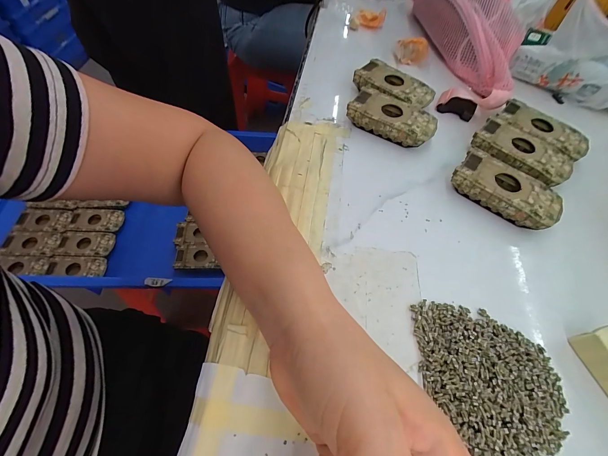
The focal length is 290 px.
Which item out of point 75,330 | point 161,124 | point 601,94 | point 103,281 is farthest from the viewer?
point 103,281

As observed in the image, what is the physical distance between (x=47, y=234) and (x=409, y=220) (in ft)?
2.132

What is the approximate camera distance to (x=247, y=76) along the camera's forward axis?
1244 millimetres

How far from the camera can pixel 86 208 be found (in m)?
0.584

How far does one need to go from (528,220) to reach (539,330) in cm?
9.7

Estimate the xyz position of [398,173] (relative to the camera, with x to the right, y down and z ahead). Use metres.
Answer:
(0.100, -0.058, 0.308)

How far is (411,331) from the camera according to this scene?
22.5cm

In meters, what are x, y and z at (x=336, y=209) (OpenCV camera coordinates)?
(0.032, -0.018, 0.282)

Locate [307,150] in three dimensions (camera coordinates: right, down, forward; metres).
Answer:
(0.004, -0.085, 0.318)

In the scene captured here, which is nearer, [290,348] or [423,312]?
[290,348]

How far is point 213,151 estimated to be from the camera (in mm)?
249

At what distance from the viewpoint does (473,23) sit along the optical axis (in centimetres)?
37.5

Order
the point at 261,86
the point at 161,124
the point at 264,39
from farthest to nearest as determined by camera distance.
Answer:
the point at 261,86 → the point at 264,39 → the point at 161,124

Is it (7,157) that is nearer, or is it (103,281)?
(7,157)

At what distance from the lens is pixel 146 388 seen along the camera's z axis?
1.244ft

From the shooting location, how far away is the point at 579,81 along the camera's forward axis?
14.94 inches

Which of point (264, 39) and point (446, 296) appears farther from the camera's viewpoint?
point (264, 39)

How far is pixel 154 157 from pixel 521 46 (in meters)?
0.469

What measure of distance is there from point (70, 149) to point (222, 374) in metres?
0.180

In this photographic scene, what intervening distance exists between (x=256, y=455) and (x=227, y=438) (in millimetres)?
21

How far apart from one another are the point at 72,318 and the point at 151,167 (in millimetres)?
183

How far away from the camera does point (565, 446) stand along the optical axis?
7.49 inches

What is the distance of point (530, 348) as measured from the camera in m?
0.218
